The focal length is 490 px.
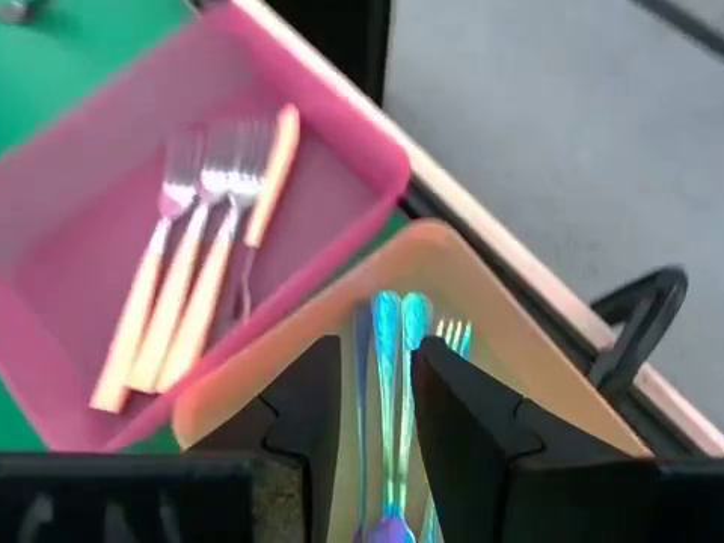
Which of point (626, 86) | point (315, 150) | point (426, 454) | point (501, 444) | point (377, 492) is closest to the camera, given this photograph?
point (501, 444)

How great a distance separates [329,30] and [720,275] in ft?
3.616

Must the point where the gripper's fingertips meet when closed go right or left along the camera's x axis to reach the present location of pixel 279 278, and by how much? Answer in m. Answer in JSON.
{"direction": "left", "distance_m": 0.060}

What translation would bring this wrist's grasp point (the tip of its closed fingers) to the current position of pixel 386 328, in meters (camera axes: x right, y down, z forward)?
(0.011, 0.016, 0.193)

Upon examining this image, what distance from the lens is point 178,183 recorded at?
0.352m

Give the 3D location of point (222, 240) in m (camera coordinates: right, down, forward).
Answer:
(-0.097, -0.021, 0.334)

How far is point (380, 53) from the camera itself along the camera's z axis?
0.938 meters

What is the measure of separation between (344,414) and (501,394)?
245 mm

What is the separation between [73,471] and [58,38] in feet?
1.599

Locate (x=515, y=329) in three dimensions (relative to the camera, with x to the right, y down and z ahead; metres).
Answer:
(0.085, 0.033, 0.280)

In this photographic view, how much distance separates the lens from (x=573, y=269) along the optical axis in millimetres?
1251

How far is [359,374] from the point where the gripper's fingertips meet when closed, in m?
0.205

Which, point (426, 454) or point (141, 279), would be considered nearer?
point (426, 454)

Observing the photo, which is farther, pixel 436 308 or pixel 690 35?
pixel 690 35

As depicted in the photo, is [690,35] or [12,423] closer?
[12,423]

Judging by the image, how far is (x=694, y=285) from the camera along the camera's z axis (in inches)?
48.87

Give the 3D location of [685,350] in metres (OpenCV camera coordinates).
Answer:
(0.760, 0.187, 1.191)

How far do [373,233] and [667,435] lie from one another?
8.52 inches

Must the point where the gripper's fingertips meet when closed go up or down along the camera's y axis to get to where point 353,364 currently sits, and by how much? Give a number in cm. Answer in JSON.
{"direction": "down", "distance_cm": 4.0}

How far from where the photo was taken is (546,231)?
50.42 inches

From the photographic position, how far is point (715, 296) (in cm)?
123.3

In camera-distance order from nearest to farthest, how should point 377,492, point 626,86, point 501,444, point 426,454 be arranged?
point 501,444, point 426,454, point 377,492, point 626,86

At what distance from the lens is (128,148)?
34.7 centimetres

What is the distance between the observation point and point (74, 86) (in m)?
0.386

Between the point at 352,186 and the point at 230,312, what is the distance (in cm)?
12.5

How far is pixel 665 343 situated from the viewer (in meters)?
1.197

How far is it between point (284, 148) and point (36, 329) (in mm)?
209
